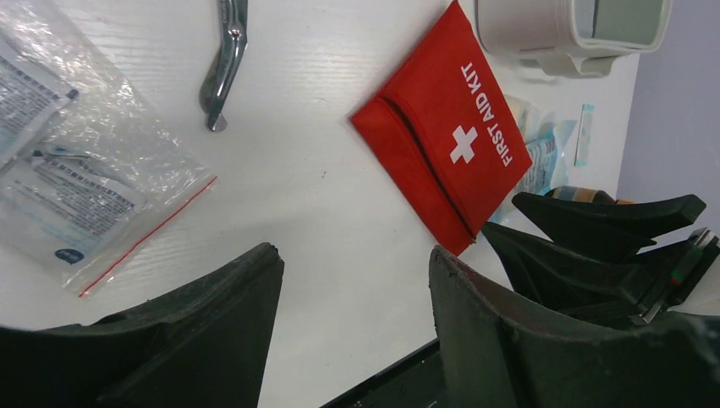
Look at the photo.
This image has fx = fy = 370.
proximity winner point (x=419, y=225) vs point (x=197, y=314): point (x=197, y=314)
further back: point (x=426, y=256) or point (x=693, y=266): point (x=426, y=256)
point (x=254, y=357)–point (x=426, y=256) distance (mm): 257
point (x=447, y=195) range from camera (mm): 320
